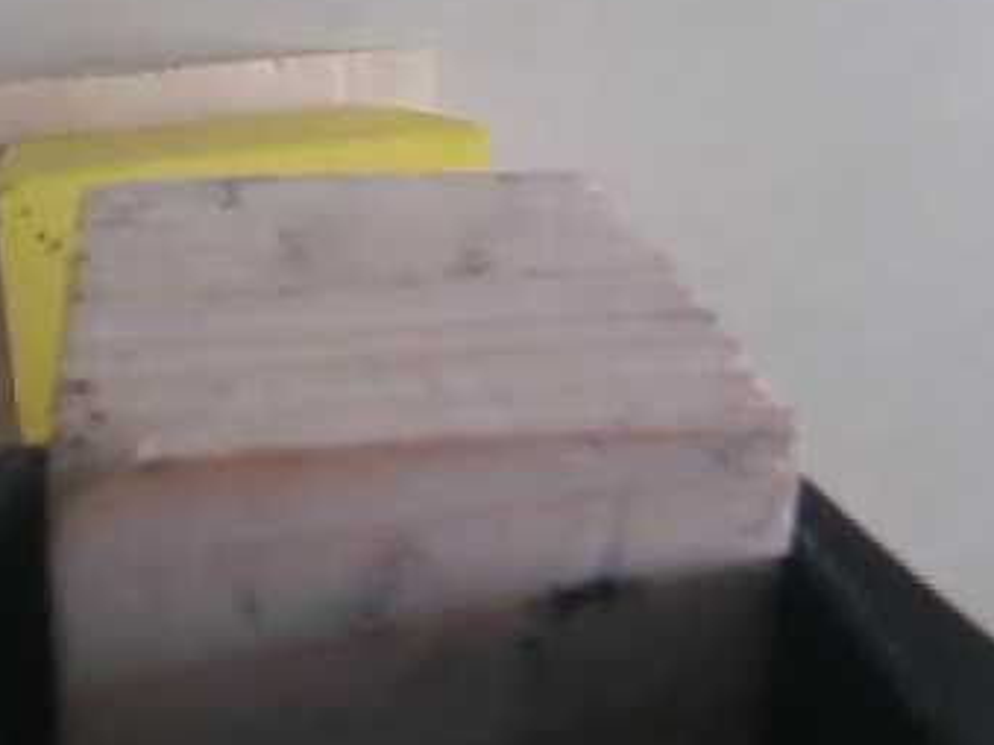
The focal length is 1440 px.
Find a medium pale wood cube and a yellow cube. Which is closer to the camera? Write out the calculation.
Medium pale wood cube: pixel (426, 488), depth ~ 9.2 cm
Yellow cube: pixel (39, 180), depth ~ 16.5 cm
Comparison: 9.2 < 16.5
Closer: medium pale wood cube
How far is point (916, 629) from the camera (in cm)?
9.0
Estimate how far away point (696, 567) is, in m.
0.097
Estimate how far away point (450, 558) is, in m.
0.094
